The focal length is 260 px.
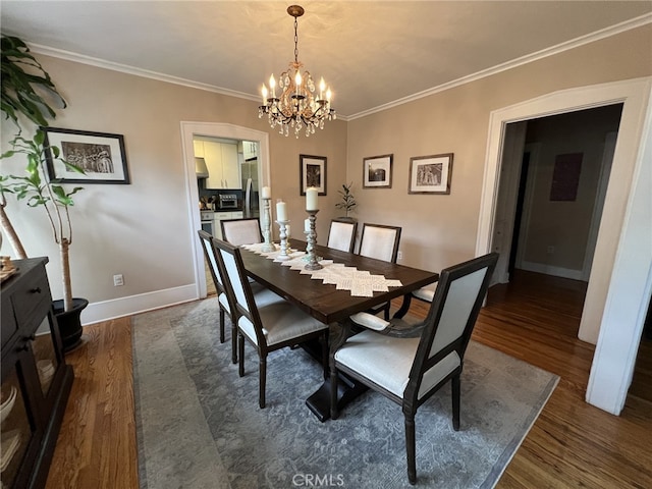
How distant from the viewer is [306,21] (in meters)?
1.86

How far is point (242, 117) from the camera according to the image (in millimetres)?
3236

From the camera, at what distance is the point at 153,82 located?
267cm

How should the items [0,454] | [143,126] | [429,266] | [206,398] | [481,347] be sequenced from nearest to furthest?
[0,454] → [206,398] → [481,347] → [143,126] → [429,266]

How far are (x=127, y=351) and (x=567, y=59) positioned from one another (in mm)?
4339

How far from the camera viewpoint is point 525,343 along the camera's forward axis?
2295 mm

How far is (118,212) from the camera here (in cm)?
267

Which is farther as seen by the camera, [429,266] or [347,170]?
[347,170]

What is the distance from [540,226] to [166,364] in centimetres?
546

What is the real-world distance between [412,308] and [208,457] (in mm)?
2403

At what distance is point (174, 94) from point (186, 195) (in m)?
1.05

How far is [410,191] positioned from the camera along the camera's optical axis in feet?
11.4

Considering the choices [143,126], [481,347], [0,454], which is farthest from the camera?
[143,126]

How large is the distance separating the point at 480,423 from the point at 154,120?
12.2 ft

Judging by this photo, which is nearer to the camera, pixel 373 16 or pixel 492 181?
pixel 373 16

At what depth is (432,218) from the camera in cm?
329

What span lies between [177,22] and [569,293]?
16.5 feet

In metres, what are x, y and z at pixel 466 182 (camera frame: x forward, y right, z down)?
(2.91, 1.55, -0.68)

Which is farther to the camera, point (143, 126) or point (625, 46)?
point (143, 126)

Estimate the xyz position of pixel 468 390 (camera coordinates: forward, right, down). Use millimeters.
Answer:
(1755, 946, 973)

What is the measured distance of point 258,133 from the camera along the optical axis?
3375 millimetres

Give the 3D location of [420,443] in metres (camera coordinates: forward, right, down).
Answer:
(1.40, 0.50, 1.06)

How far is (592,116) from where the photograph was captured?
3.61 m
